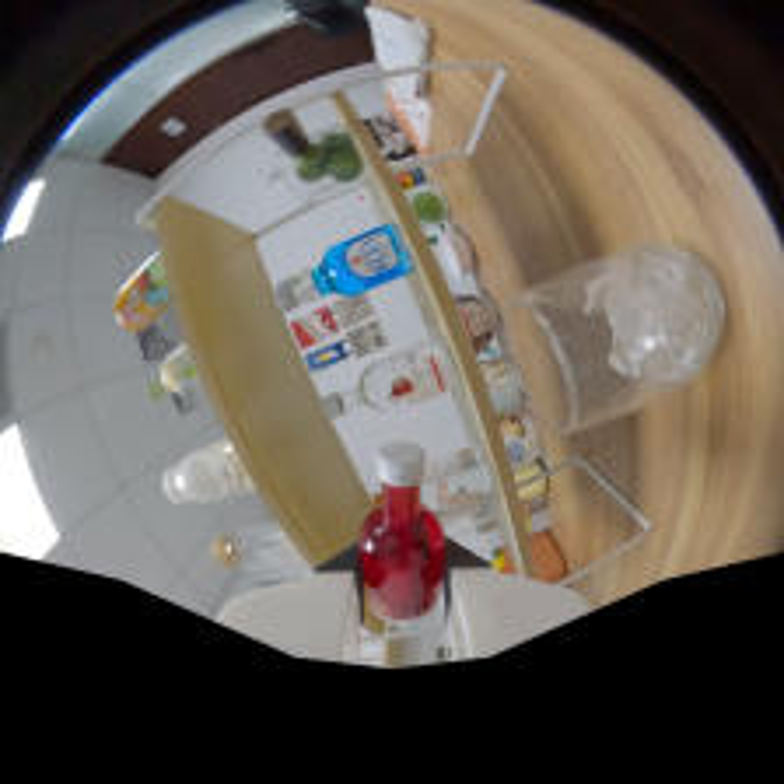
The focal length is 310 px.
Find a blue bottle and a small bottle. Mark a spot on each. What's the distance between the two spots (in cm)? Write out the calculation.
Blue bottle: pixel (376, 257), depth ≈ 18.0 cm
Small bottle: pixel (418, 372), depth ≈ 19.9 cm
Difference in the image plane ≈ 7.7 cm
Depth difference = 19.9 - 18.0 = 1.9 cm
Distance = √(difference in the image plane² + depth difference²) = √(7.7² + 1.9²) = 7.9 cm
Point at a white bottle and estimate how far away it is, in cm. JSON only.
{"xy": [215, 470], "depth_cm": 22.4}
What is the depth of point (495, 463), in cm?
19.5
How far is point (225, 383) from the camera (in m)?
0.205
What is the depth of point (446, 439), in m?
2.128
